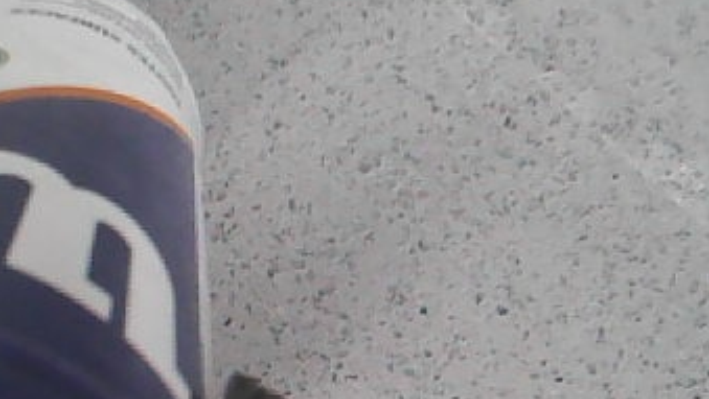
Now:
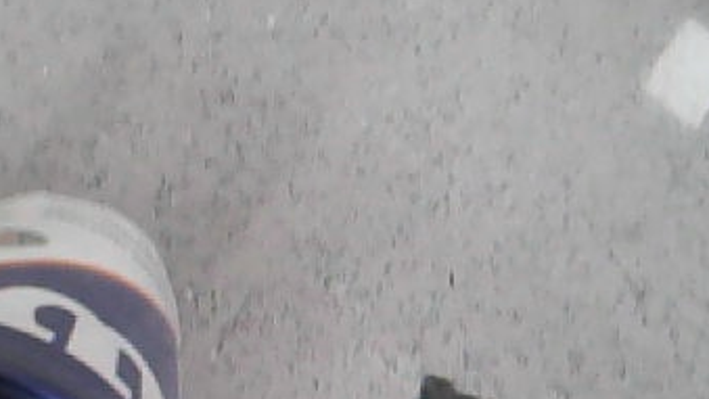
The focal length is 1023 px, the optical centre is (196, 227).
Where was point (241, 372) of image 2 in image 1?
[307, 16]
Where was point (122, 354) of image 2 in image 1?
moved
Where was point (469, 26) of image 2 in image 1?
out of view
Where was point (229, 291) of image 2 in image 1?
out of view
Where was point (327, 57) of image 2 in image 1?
out of view
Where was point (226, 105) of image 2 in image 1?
out of view
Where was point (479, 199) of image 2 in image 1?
out of view
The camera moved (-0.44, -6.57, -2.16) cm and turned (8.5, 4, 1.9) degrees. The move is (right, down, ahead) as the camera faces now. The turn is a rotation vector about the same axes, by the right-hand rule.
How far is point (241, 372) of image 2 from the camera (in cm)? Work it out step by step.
Match in image 1: (307, 16)
Lens distortion: small
Corrected for the turn = (307, 16) rotated by (-8.5, -4, -1.9) degrees = (229, 169)
Parallax in y = 169 - 372 = -203 px
Pixels from centre = 169 - 227 = -58 px
Depth = (focal length · move down - pixels from centre · move ahead) / parallax = (1023 · (-6.57) - (-58) · (-2.16)) / (-203) = (-6721.11 - 125.28) / (-203) = -6846.39 / (-203) = 33.7 cm
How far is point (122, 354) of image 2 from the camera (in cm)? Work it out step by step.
Match in image 1: it moved, so can't triangulate
Depth by eye ≈ 15.5 cm
